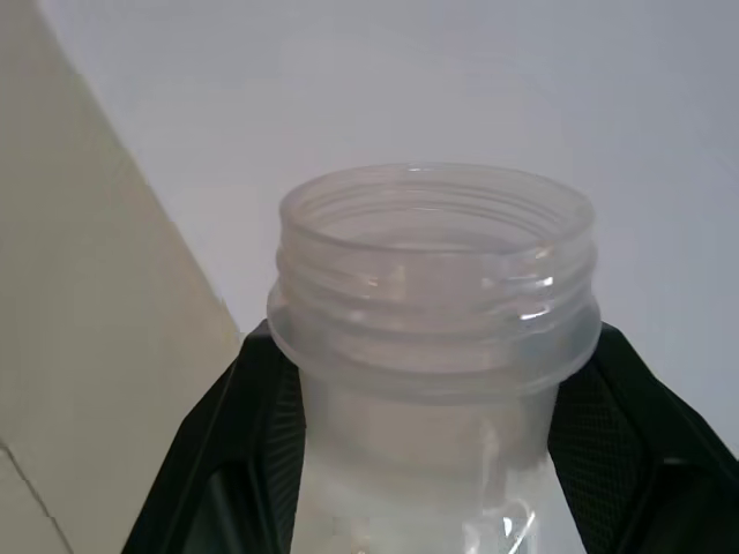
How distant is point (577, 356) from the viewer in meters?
0.071

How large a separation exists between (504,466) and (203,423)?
0.171ft

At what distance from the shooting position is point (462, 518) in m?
0.089

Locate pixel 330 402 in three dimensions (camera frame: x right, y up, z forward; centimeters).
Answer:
(-0.5, -2.0, 7.3)

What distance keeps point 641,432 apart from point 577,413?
12 mm

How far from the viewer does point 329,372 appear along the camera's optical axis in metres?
0.070

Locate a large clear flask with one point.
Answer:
[438,277]

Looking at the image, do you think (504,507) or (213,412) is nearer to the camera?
(213,412)

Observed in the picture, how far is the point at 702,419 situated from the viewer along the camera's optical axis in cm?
6.2

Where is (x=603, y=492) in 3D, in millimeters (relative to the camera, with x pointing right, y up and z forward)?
(35, -32, 67)

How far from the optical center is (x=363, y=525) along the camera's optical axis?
0.288 ft

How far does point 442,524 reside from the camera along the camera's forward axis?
3.51 inches

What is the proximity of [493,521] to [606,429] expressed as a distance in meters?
0.038

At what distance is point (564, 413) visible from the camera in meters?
0.075

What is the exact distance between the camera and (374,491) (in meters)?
0.084
